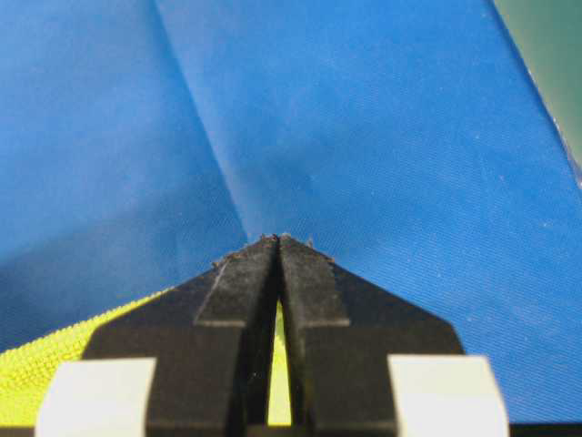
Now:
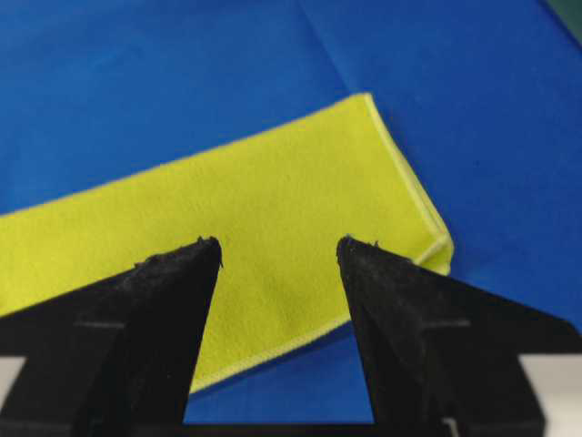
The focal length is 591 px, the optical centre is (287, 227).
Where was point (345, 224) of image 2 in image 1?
hidden
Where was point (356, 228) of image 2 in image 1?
hidden
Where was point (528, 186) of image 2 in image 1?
hidden
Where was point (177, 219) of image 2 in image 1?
out of view
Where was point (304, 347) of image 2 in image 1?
out of view
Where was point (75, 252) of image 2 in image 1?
out of view
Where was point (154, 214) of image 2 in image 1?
out of view
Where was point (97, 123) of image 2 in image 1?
out of view
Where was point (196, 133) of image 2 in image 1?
out of view
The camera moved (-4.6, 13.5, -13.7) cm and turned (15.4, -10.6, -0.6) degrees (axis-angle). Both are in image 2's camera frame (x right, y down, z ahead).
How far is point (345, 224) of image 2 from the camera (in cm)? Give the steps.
In image 1: hidden, so can't triangulate
Estimated depth ≈ 35.3 cm
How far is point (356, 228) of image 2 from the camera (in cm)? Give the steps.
In image 1: hidden, so can't triangulate
Estimated depth ≈ 35.1 cm
